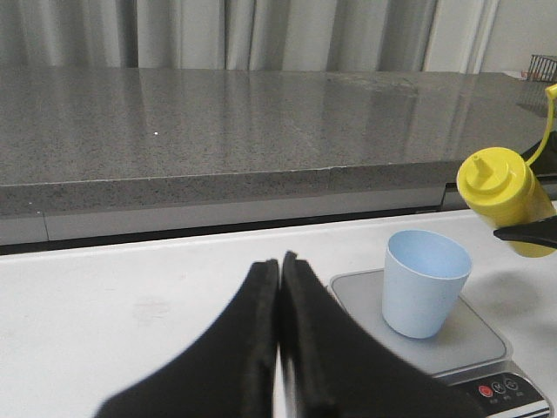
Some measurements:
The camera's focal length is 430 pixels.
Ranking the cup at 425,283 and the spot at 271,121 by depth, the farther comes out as the spot at 271,121.
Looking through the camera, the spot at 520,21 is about 50.3 inches away.
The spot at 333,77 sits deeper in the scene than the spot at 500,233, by 27.6 inches.
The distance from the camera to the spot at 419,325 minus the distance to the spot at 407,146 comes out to -11.9 inches.
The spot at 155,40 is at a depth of 41.1 inches.
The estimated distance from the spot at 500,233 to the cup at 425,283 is 4.6 inches.
